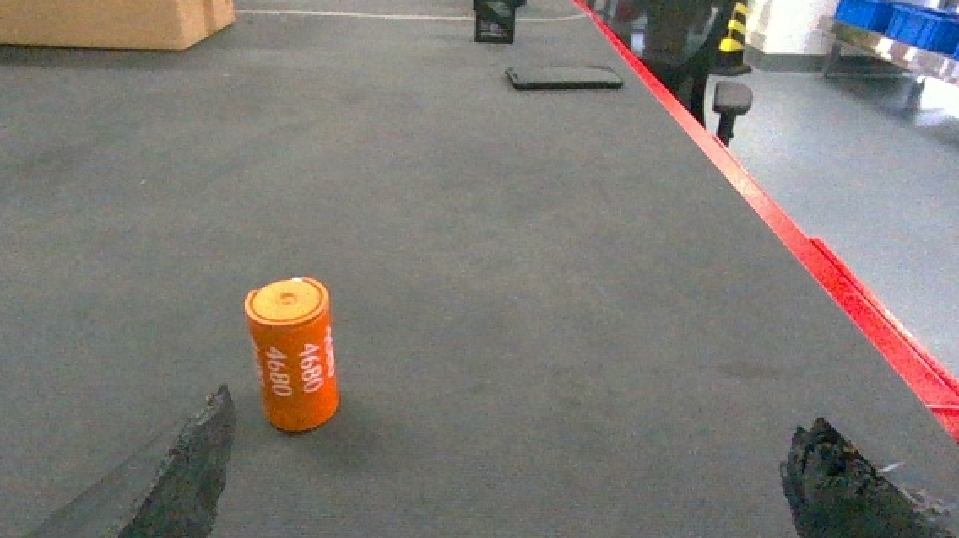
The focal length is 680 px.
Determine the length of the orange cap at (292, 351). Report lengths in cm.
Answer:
About 8.8 cm.
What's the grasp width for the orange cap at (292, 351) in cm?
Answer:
About 4.1 cm.
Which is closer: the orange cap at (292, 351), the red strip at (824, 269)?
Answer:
I'd say the orange cap.
